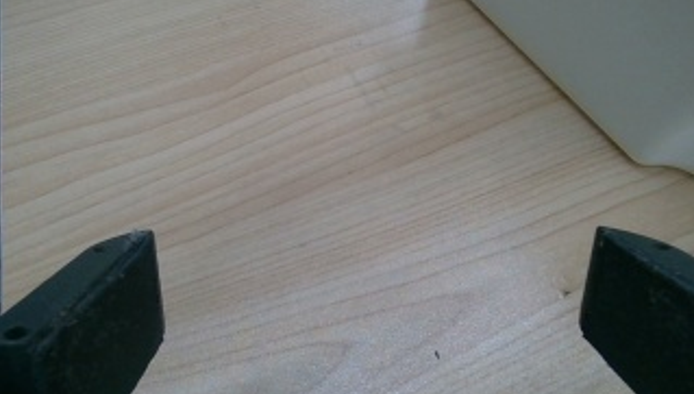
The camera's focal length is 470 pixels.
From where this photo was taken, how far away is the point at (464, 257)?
~151 mm.

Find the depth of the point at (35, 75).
~212 mm.

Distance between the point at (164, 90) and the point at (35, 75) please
~65 mm.

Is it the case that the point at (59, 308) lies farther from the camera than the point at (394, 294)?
Nope.

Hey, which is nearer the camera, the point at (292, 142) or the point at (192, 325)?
The point at (192, 325).

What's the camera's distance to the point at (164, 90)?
~203 mm.

